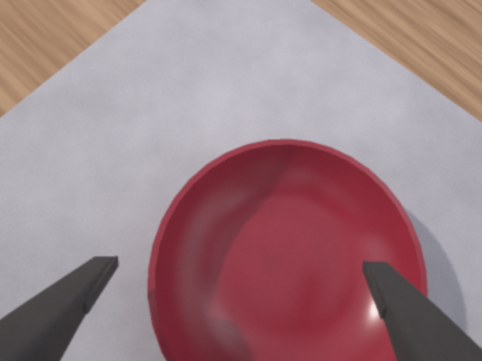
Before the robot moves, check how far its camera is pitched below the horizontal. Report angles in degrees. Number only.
75
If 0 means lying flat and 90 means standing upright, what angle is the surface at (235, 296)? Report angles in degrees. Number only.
0
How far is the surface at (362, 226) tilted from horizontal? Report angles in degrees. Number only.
37
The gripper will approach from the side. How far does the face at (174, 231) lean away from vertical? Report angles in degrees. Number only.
35
